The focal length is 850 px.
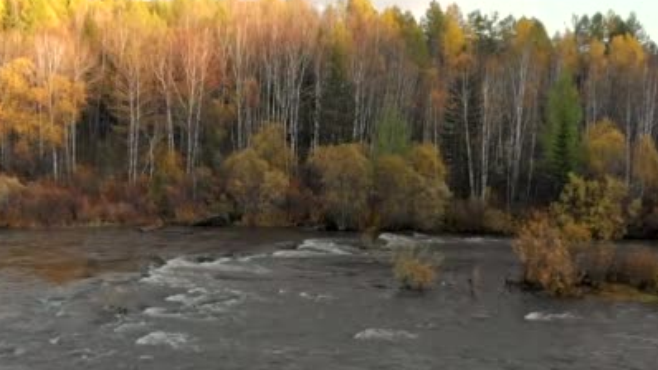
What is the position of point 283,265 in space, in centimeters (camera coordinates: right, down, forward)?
(-228, 402, 4252)

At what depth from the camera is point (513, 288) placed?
35.9 metres

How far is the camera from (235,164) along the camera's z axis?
64.6m

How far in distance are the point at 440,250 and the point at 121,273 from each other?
64.1ft

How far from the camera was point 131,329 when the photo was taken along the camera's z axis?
27.0m

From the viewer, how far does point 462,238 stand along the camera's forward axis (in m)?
57.6

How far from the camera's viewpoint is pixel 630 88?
3132 inches

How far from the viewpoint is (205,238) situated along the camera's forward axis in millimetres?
54186

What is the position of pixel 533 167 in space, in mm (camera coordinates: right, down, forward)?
(17393, -1481, 72308)

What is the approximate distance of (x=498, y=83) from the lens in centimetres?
7637

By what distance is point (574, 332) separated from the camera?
91.7 ft

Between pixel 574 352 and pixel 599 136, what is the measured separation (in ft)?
159

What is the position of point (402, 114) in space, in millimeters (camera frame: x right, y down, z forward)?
(6897, -6588, 79478)

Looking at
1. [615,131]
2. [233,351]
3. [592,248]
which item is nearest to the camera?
[233,351]

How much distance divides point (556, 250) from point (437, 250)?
15746 mm

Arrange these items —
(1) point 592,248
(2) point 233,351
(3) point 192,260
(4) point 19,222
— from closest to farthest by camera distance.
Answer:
1. (2) point 233,351
2. (1) point 592,248
3. (3) point 192,260
4. (4) point 19,222

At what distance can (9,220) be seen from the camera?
194 feet

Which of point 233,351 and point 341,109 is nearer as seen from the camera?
point 233,351

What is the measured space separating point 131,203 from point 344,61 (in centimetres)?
2572

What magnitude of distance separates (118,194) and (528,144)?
36701 millimetres

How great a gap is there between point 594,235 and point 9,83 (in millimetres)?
48892

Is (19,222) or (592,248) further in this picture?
(19,222)

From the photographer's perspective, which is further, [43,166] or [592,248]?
[43,166]
